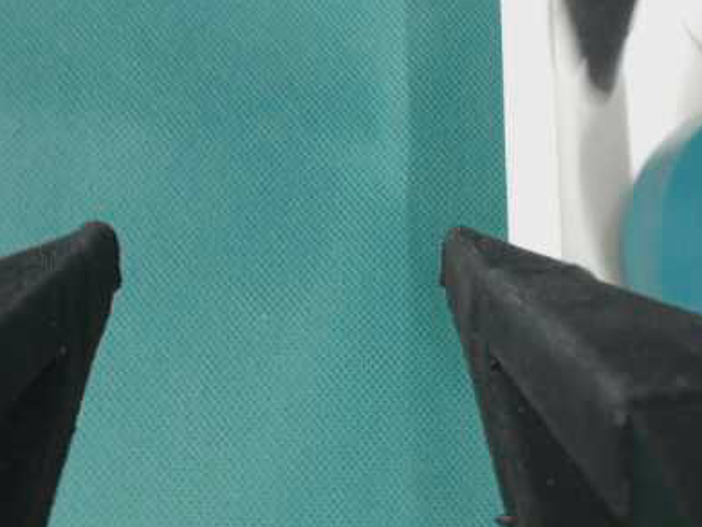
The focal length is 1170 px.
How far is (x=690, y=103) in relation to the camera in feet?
0.941

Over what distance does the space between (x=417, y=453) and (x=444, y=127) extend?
0.250ft

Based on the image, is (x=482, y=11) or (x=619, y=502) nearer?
(x=619, y=502)

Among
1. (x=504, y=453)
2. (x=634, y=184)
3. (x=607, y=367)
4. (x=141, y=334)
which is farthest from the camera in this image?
(x=634, y=184)

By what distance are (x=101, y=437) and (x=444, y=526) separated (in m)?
0.077

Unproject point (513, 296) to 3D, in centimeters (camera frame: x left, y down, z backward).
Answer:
(-1.7, 0.4, -12.5)

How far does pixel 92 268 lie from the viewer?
0.141m

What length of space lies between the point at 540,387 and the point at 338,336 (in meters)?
0.149

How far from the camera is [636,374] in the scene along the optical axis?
0.321 ft

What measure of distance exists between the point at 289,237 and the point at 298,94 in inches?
1.35

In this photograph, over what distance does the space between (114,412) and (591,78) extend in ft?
0.449

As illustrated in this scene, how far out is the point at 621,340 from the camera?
0.106 metres

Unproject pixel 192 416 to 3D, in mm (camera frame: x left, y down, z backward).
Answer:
(35, 33, -257)

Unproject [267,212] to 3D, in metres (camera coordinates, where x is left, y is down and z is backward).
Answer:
(0.019, -0.012, -0.268)

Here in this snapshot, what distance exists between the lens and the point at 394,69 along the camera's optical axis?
0.913ft

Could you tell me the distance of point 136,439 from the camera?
0.255 meters

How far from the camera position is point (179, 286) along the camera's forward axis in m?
0.262

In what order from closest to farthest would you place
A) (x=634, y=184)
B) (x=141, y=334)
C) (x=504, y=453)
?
(x=504, y=453), (x=141, y=334), (x=634, y=184)

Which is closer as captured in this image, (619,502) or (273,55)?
(619,502)

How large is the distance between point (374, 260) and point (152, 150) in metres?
0.057

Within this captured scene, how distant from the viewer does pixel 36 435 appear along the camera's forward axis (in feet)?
0.416

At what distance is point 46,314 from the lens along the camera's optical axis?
4.81 inches

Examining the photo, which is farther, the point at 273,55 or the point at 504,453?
the point at 273,55
